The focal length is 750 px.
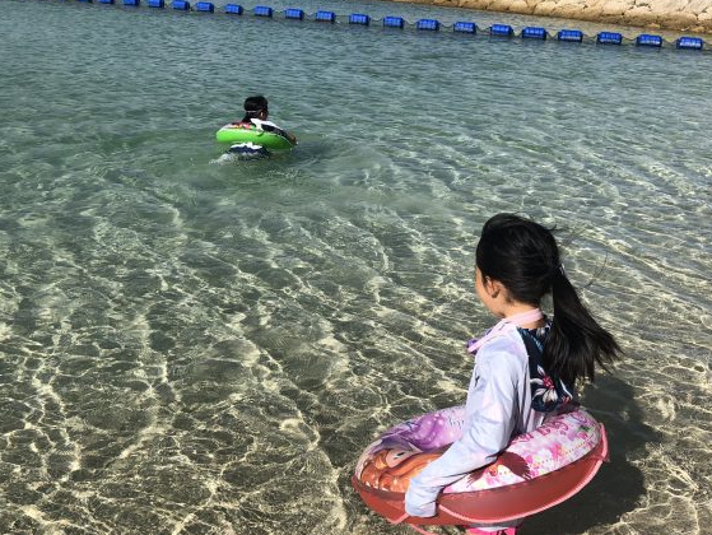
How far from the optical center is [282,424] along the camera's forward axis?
592 centimetres

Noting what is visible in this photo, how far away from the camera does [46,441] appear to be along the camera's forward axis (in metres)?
5.55

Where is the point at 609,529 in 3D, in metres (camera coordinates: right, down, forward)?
(1.65, 1.70, 4.92)

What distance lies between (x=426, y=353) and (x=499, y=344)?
392 centimetres

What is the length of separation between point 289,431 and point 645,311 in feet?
14.3

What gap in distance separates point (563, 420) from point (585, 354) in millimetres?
383

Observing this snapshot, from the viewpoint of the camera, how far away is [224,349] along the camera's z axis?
23.1 ft

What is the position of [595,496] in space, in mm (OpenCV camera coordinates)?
(1651, 1578, 5228)

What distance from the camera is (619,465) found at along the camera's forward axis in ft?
18.3

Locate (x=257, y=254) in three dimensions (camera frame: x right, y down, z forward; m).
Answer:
(-1.21, -0.17, 9.27)

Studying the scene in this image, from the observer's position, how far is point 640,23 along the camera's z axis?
175ft

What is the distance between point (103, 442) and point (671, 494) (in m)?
4.11

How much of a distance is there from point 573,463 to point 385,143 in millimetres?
12454

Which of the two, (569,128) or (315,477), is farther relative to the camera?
(569,128)

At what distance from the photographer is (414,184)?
41.1 feet

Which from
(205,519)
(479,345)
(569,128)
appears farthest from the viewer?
(569,128)

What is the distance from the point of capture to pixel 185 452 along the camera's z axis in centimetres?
552

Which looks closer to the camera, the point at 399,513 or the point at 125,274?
the point at 399,513

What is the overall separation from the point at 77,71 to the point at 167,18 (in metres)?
24.0

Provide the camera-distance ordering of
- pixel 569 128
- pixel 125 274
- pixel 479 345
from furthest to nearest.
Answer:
pixel 569 128, pixel 125 274, pixel 479 345

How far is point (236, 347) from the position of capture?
23.3 ft

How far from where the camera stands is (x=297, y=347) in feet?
23.5

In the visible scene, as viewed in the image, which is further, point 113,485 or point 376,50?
point 376,50
